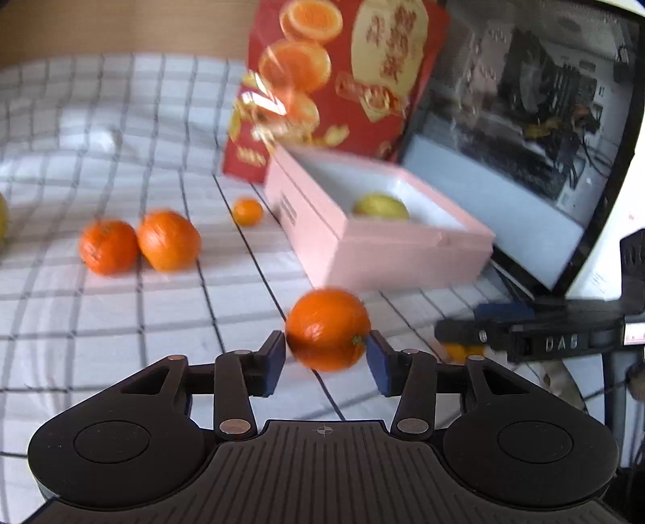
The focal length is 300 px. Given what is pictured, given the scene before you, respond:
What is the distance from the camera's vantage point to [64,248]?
0.600 feet

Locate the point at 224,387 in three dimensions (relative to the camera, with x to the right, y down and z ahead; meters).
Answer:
(-0.027, 0.034, 0.076)

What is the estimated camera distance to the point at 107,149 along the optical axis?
0.887ft

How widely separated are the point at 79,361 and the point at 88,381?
0.01 meters

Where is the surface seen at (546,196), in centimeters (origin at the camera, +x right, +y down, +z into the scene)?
(35.9, -11.2, 37.6)

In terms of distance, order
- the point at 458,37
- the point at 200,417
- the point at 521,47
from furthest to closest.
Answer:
1. the point at 458,37
2. the point at 521,47
3. the point at 200,417

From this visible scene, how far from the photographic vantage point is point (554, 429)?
4.8 cm

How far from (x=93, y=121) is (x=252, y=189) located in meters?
0.24

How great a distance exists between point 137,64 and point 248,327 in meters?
0.39

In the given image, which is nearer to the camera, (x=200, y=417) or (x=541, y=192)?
(x=200, y=417)

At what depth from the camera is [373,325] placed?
8.66 inches

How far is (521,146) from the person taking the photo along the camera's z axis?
13.30 inches

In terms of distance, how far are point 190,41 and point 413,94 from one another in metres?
0.33

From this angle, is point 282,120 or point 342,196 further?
point 342,196

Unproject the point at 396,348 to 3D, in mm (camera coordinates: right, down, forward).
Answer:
(53, 59, 206)

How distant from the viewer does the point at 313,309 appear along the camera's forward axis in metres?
0.14

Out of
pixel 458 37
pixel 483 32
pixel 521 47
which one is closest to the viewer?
pixel 521 47

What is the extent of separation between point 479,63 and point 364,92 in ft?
0.61

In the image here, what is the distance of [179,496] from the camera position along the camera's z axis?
37 mm

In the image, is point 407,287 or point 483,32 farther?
point 483,32

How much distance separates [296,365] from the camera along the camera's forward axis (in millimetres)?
172

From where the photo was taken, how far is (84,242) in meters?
0.16

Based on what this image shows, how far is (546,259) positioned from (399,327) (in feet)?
0.69
